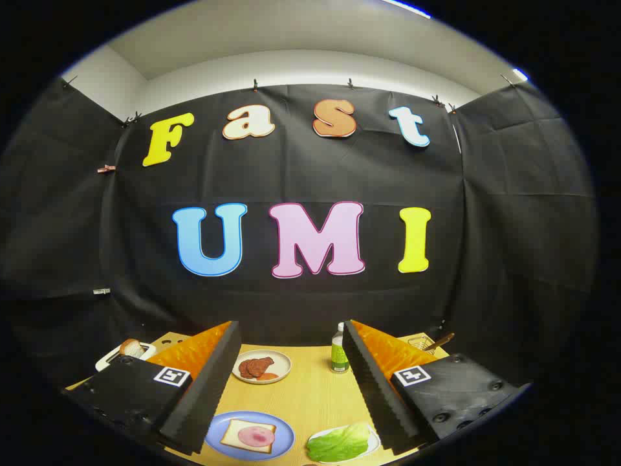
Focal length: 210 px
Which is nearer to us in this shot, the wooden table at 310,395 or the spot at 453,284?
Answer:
wooden table at 310,395
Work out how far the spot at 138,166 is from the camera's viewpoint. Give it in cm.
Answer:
76.6
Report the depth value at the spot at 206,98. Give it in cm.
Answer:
80.9
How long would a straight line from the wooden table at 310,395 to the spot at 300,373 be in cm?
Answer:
12.0
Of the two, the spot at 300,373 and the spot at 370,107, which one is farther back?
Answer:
spot at 370,107
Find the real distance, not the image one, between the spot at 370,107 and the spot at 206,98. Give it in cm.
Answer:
85.4
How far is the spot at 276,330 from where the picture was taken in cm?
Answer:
75.5
